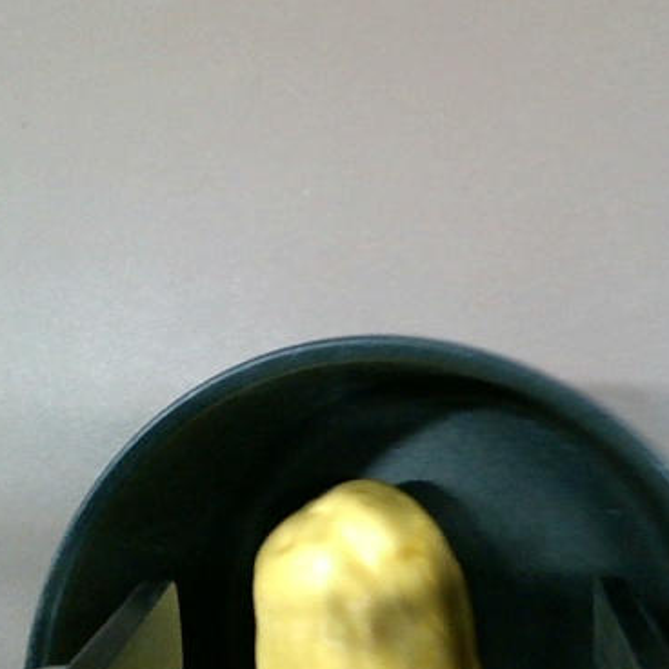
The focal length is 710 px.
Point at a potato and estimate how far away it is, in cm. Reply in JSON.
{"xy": [371, 624], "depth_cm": 18.0}
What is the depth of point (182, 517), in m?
0.204
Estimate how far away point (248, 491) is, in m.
0.229
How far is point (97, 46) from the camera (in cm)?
28.3
